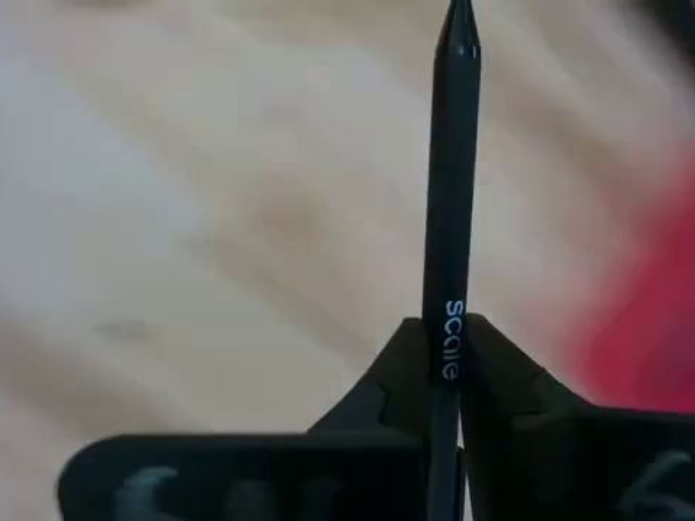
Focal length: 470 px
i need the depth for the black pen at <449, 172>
0.099 m, roughly.
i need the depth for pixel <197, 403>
0.242 m, roughly.
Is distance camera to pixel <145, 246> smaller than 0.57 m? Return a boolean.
True
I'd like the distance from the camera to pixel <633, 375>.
0.276 m from the camera.
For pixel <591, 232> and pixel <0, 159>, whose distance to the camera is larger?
Farther: pixel <591, 232>
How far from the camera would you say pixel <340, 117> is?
0.239 m.
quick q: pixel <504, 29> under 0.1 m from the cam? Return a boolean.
False
